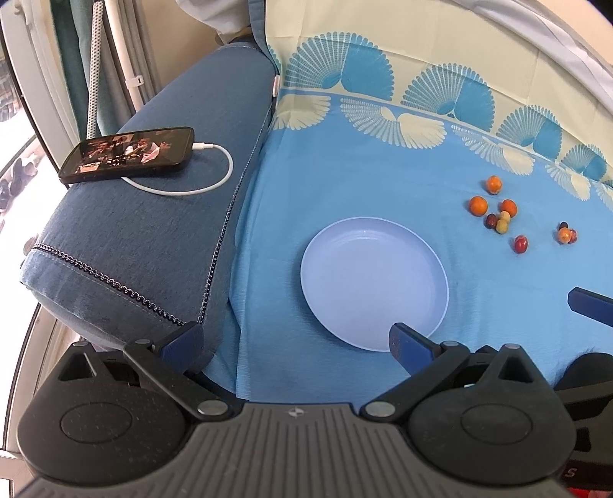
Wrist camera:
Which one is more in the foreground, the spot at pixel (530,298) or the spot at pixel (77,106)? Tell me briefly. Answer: The nearer one is the spot at pixel (530,298).
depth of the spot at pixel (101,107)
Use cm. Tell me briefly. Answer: About 57.0cm.
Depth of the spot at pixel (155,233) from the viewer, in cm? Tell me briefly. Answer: It's 24.1cm away.
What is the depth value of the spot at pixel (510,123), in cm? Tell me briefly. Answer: Approximately 56.4cm.
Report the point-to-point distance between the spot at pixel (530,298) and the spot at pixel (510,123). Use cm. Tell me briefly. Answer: Estimated: 53.0cm.
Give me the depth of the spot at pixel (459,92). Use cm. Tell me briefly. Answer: 54.9cm, roughly.
